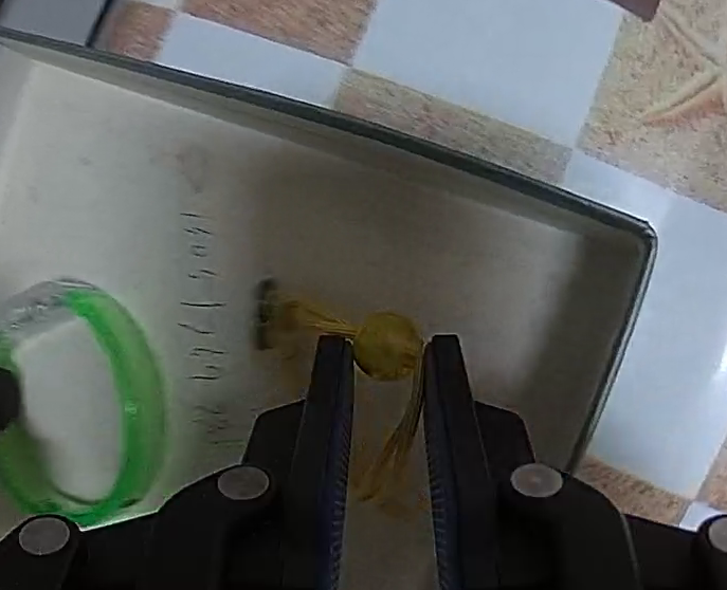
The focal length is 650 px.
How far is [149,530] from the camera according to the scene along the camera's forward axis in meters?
0.080

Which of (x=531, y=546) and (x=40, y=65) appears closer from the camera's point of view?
(x=531, y=546)

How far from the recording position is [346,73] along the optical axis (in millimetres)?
166

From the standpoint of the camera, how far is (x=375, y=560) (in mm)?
159

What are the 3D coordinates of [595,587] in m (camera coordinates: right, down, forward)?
(0.024, 0.032, 0.062)

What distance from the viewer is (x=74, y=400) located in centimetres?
18.8

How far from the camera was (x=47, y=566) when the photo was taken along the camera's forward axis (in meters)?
0.067

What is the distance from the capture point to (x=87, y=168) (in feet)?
0.622

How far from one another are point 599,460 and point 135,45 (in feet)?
0.599

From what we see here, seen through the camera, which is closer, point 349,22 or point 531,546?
point 531,546

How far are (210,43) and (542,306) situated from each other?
0.398 ft

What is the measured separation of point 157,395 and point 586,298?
0.388 ft

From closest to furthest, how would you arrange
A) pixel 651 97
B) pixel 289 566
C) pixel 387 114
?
pixel 289 566 < pixel 651 97 < pixel 387 114

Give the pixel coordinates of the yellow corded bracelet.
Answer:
(391,357)

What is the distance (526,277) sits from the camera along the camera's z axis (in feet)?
0.487

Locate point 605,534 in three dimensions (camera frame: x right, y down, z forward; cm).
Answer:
(2.8, 2.9, 6.9)

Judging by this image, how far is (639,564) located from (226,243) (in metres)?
0.133

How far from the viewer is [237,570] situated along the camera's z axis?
7.2cm
